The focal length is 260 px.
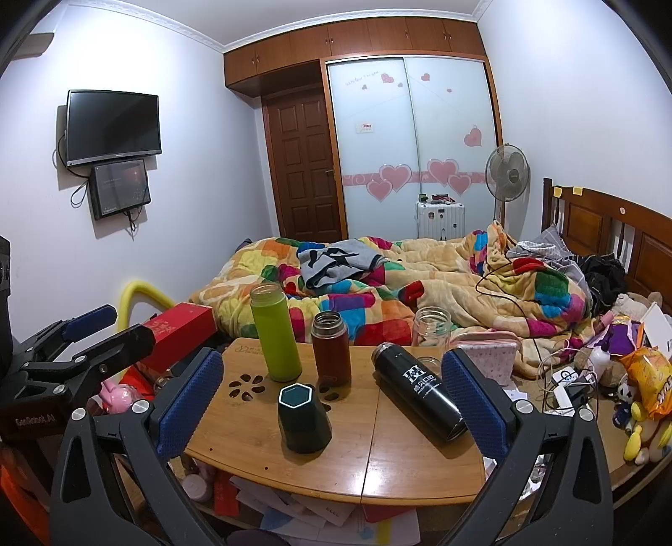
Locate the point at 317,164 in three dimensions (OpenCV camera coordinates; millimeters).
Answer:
(-149, -1323, 2797)

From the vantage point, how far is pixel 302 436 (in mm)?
295

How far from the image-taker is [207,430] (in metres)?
0.34

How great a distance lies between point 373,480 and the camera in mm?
255

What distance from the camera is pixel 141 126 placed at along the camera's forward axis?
1.07m

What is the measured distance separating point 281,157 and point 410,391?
3065 millimetres

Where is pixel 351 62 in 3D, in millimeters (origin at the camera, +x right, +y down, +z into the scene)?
(195, -1999, 1770)

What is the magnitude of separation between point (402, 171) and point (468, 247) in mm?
1330

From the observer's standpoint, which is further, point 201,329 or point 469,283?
point 469,283

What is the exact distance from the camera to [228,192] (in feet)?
7.40

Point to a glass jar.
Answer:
(431,326)

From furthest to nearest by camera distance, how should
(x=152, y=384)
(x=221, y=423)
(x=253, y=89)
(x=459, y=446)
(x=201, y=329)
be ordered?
(x=253, y=89), (x=201, y=329), (x=152, y=384), (x=221, y=423), (x=459, y=446)

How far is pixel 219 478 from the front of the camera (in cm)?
37.8

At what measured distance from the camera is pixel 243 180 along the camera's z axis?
8.297ft

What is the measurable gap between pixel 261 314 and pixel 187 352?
18.14 inches

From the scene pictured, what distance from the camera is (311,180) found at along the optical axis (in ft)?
9.49

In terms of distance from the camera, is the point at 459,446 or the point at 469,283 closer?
the point at 459,446

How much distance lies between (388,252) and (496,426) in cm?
124.6
